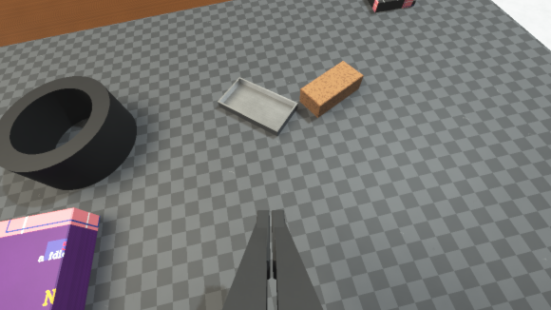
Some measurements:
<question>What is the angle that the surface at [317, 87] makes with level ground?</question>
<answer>0 deg</answer>
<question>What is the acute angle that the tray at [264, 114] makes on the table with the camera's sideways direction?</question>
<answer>32 deg</answer>
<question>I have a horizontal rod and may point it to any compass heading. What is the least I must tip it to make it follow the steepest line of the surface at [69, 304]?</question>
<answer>90 deg</answer>
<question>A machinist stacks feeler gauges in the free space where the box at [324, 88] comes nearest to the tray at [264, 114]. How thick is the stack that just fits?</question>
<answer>0.8cm</answer>
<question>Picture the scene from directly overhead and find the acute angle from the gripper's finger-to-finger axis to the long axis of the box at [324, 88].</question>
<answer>36 deg</answer>
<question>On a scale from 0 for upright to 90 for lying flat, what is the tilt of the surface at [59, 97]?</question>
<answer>0 deg</answer>
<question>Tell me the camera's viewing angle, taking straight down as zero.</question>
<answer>26 deg</answer>
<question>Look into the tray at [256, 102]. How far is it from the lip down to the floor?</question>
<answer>0.8cm</answer>
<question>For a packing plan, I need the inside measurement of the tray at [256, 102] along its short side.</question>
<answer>4.0cm</answer>
